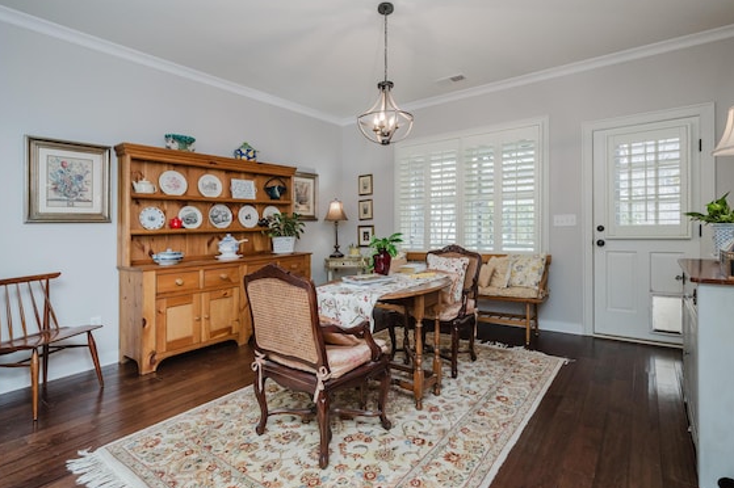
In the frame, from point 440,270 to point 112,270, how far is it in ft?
9.74

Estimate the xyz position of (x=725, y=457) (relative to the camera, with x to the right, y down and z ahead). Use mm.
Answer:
(1565, 931, 1600)

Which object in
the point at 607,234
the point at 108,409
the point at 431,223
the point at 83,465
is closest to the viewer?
the point at 83,465

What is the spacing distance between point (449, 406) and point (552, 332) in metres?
2.26

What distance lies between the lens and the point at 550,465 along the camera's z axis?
1.89 meters

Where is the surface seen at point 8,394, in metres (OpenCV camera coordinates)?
(-2.66, 1.12, 2.98)

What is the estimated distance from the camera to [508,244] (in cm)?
448

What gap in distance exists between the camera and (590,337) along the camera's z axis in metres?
3.95

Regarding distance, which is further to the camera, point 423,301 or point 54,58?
point 54,58

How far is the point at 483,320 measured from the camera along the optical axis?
164 inches

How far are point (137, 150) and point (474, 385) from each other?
137 inches

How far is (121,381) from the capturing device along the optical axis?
10.4 ft

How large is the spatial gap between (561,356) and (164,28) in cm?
451

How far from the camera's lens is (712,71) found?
3.32 metres

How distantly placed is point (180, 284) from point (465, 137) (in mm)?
3631

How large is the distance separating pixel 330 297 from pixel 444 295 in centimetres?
120

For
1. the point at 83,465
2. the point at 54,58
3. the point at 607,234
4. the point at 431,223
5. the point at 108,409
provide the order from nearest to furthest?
the point at 83,465 → the point at 108,409 → the point at 54,58 → the point at 607,234 → the point at 431,223

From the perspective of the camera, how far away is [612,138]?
12.5 ft

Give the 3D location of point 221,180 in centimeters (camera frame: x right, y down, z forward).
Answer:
(-162, -71, 435)

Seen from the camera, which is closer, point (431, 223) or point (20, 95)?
point (20, 95)

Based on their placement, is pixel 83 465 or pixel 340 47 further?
pixel 340 47

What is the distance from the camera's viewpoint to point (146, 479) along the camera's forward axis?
1.90 m

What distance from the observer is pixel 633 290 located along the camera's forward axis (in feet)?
12.3
